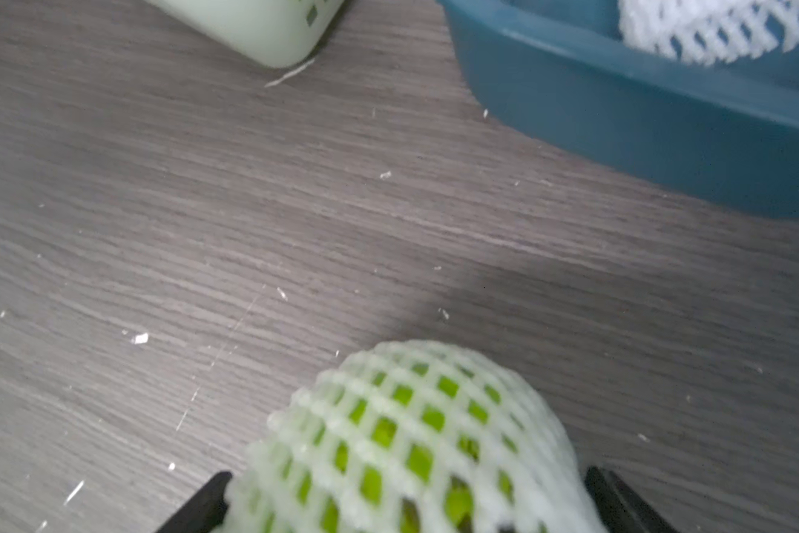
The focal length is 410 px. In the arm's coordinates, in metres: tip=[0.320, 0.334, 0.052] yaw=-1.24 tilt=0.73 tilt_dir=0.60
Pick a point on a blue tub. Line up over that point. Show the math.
Blue tub: at (789, 118)
Spot straight below the gripper: (448, 455)
Error right in the image ~ 0.069 m
Error up in the image ~ 0.064 m
Image right, in the arm's axes = (cos(yaw), sin(yaw)) = (cos(-1.24), sin(-1.24)) = (0.325, -0.946)
Image up, in the arm's axes = (-sin(yaw), cos(yaw)) = (0.946, 0.325)
Move = error right * image right + error up * image up = 0.069 * (0.325, -0.946) + 0.064 * (0.946, 0.325) = (0.083, -0.044) m
Goal = tip + move = (0.320, 0.334) + (0.083, -0.044) = (0.403, 0.290) m
Distance to move = sqrt(0.083**2 + (-0.044)**2) = 0.094 m
Lined up before the move (within 0.02 m)? 0.094 >= 0.02, so no
